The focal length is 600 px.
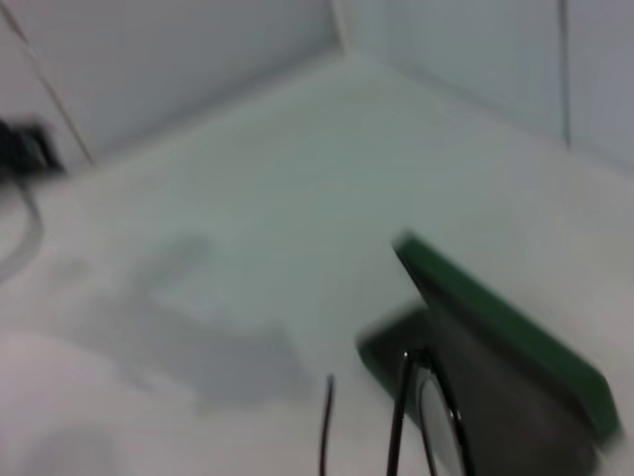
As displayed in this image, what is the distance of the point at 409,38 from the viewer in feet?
2.489

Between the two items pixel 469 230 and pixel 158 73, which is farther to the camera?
pixel 158 73

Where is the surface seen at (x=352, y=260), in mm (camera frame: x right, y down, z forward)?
(32, 20, 533)

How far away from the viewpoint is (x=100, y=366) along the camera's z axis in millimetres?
499

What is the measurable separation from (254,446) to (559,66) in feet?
1.422

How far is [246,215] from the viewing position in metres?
0.631

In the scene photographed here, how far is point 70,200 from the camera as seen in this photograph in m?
0.739

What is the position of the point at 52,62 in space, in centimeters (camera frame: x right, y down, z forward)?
(-31.7, -21.1, 73.5)

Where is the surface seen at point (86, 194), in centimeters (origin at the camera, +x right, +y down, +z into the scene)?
(-28.0, -5.3, 74.3)

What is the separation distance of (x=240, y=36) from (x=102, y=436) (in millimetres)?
573

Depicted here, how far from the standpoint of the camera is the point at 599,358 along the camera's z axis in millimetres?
402

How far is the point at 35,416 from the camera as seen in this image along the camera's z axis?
1.545ft

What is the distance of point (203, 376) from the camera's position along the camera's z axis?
1.526ft

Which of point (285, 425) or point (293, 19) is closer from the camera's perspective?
point (285, 425)

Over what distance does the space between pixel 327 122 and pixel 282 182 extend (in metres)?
0.133

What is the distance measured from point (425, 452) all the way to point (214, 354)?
0.614ft

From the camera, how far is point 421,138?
2.219ft

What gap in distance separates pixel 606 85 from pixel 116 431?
489mm

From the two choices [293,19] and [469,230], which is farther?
[293,19]

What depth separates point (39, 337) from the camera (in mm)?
545

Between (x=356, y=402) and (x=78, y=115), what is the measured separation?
560 mm
